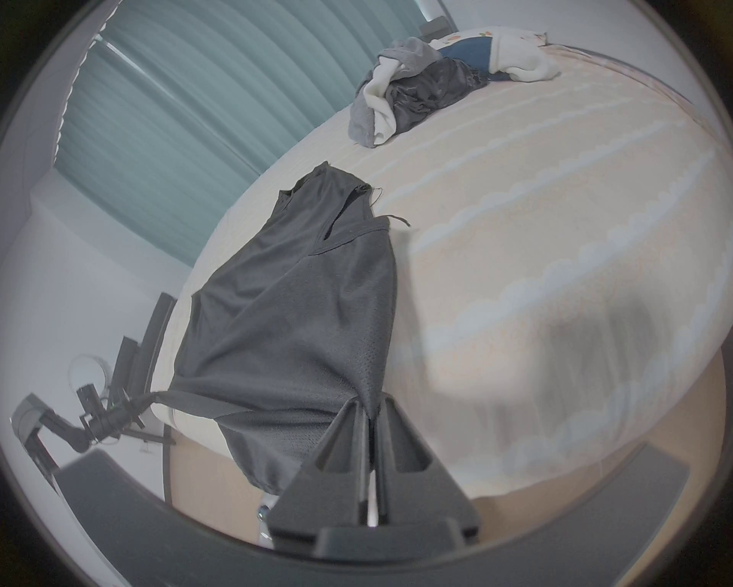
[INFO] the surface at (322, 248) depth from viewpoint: 20.1 cm.
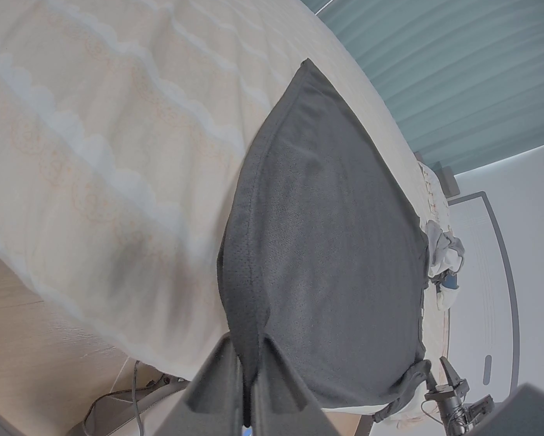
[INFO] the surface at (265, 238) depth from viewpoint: 13.8 cm.
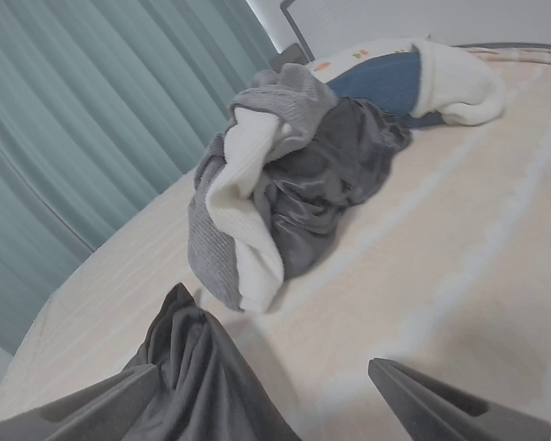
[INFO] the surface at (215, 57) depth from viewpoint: 122.3 cm.
